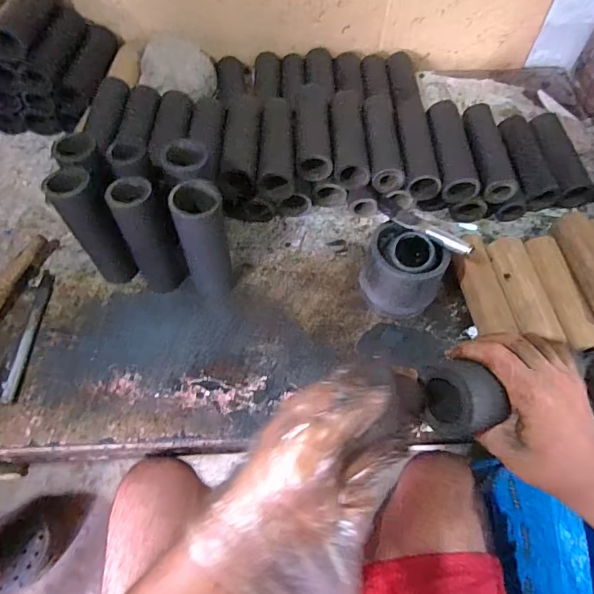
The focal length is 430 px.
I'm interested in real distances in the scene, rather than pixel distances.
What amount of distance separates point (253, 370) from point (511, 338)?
329 millimetres

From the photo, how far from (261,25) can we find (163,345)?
2.088ft

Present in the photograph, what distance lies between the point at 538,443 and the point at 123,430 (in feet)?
1.439

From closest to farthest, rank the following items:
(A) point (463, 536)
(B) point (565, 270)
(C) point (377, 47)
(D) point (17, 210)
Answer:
(A) point (463, 536)
(B) point (565, 270)
(D) point (17, 210)
(C) point (377, 47)

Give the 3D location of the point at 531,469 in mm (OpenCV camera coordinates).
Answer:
(172, 125, 318)

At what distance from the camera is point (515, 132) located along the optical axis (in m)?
0.733

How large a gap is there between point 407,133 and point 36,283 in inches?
23.62

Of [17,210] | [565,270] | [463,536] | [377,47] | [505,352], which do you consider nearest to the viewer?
[505,352]

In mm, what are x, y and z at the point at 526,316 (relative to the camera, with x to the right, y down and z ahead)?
(303, 25, 566)

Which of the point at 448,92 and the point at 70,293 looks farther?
the point at 448,92

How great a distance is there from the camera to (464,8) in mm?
799

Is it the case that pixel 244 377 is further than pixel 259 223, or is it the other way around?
pixel 259 223

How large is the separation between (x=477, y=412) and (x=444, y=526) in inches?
11.99

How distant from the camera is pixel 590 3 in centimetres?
80.2

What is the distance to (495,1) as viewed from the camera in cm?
78.8

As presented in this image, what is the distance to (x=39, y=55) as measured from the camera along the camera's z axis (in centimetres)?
68.8

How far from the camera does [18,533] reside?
90.3 cm

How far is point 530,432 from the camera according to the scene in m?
0.314

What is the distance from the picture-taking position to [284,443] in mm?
294

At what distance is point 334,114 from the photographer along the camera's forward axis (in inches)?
28.14

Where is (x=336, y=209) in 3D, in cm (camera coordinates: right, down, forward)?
(6.7, -14.7, 71.8)

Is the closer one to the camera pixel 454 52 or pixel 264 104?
pixel 264 104

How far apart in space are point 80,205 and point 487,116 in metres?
0.633
